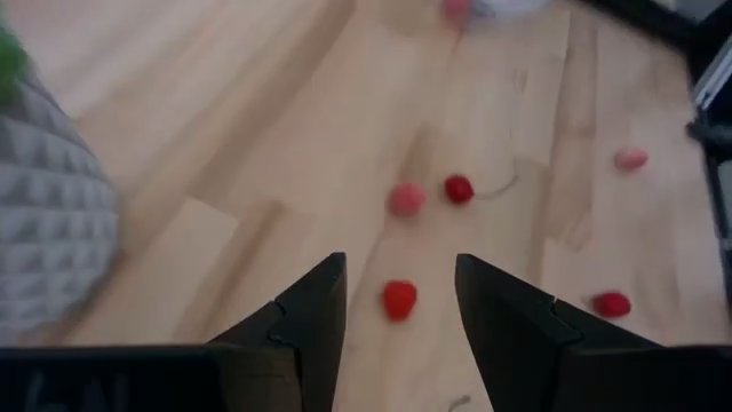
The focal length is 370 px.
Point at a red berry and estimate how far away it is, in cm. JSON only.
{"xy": [400, 291], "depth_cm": 25.2}
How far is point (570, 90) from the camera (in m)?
0.44
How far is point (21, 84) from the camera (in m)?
0.13
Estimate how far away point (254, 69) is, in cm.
32.6
